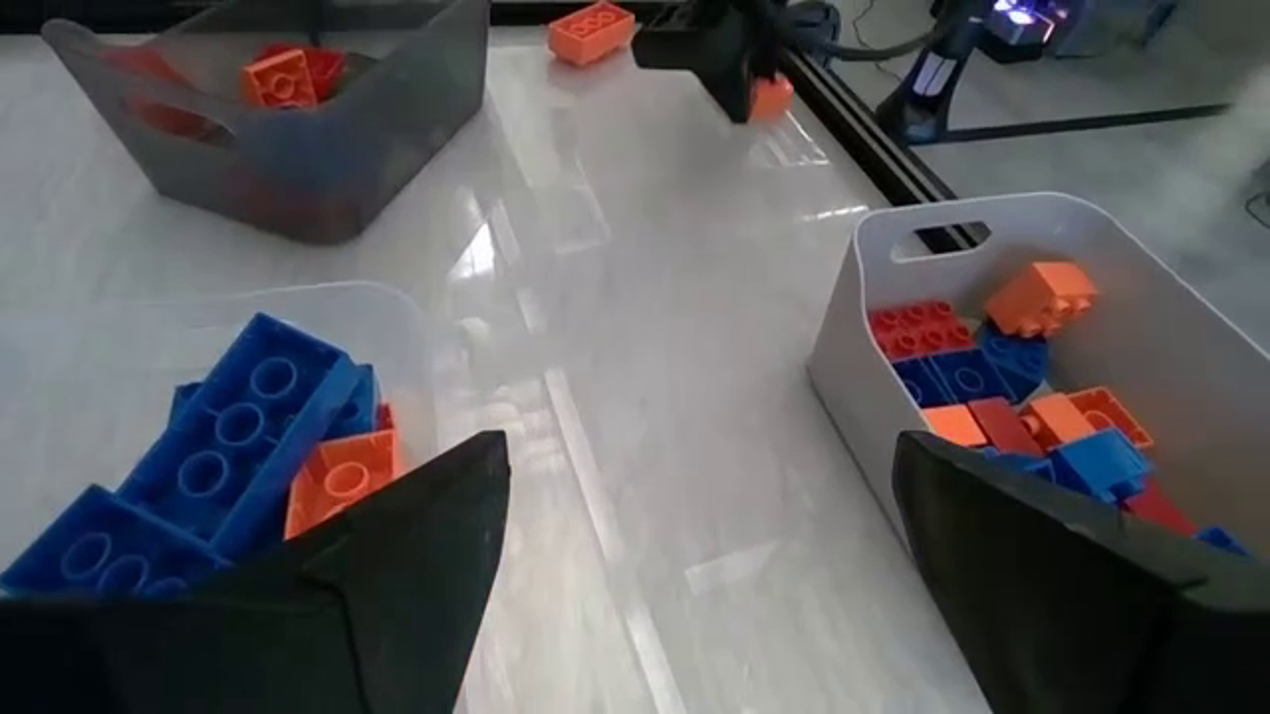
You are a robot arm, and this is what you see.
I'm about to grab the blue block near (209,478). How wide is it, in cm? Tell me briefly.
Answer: In reality, the blue block near (209,478) is 3.8 cm wide.
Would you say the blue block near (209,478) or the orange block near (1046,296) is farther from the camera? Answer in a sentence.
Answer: Of the two, the blue block near (209,478) and the orange block near (1046,296), the farther is the orange block.
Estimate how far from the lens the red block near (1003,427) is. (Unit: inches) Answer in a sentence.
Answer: The red block near (1003,427) has a depth from the camera of 10.6 in.
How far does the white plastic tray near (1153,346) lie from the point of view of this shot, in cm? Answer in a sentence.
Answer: The white plastic tray near (1153,346) lies at roughly 28.0 cm from the camera.
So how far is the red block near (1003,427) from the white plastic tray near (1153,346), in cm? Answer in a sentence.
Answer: As the crow flies, the red block near (1003,427) to the white plastic tray near (1153,346) is 8.1 cm.
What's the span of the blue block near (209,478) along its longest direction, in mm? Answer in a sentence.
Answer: The physical length of the blue block near (209,478) comes to roughly 63 mm.
